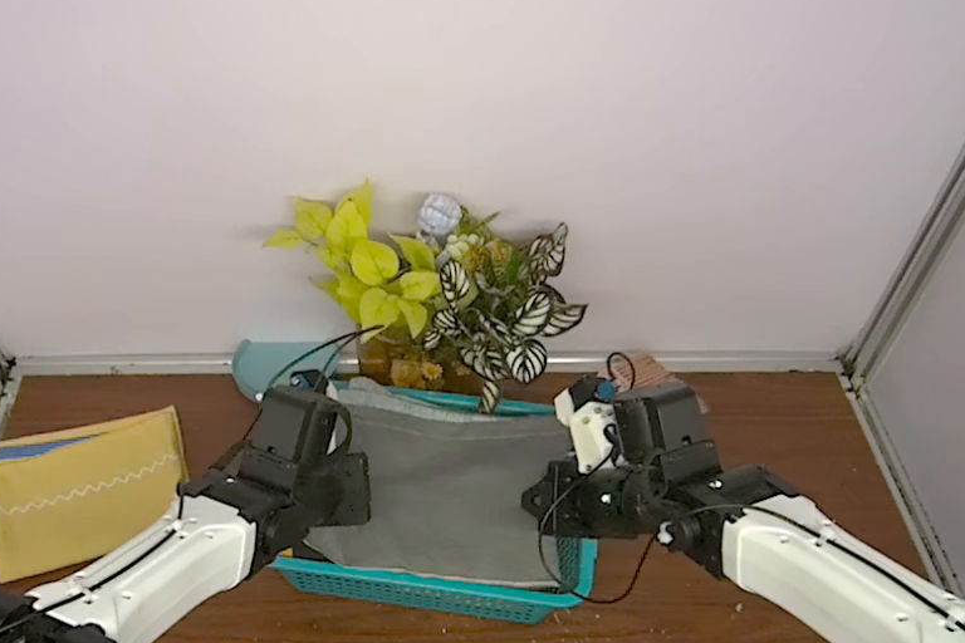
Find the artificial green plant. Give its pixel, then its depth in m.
(456, 303), 0.942 m
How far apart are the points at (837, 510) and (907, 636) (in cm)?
63.6
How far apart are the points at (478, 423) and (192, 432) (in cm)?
39.1
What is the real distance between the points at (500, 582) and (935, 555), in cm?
59.8
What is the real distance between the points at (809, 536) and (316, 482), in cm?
39.8
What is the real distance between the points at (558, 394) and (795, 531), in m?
0.297
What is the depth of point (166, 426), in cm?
114.7
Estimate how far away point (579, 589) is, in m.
0.891
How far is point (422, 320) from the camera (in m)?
0.925
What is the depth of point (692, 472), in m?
0.705
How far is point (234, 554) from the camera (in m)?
0.653
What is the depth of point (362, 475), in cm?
84.6
